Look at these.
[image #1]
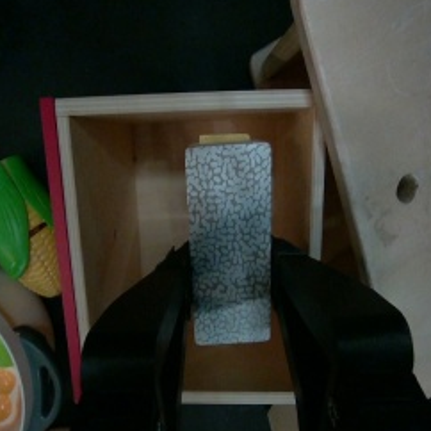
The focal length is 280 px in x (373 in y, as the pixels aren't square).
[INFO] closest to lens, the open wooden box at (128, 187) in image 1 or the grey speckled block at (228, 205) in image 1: the grey speckled block
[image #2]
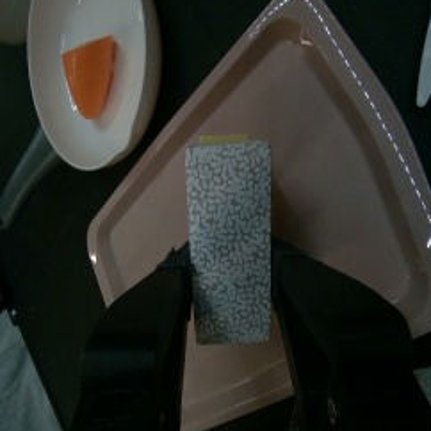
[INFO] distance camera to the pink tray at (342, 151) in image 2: 14.9cm
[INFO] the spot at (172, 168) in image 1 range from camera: 21.6cm
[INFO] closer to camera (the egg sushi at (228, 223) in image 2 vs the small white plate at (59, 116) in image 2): the egg sushi
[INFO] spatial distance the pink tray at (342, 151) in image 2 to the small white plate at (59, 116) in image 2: 20.7cm
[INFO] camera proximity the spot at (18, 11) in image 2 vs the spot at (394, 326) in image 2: the spot at (394, 326) in image 2
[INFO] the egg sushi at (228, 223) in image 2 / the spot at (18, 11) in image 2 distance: 23.7cm
